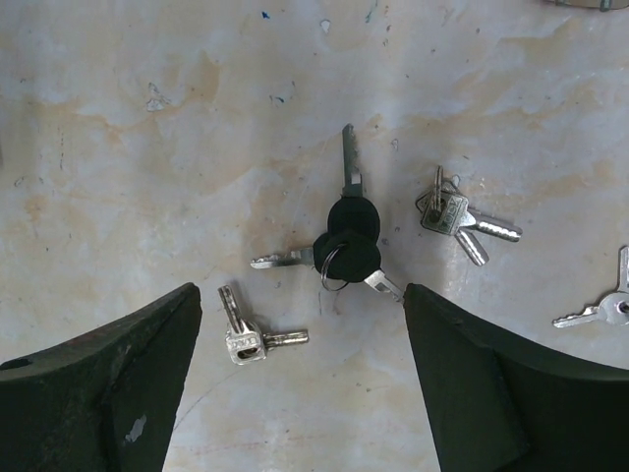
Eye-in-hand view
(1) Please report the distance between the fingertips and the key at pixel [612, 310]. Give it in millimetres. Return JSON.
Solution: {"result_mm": 133}
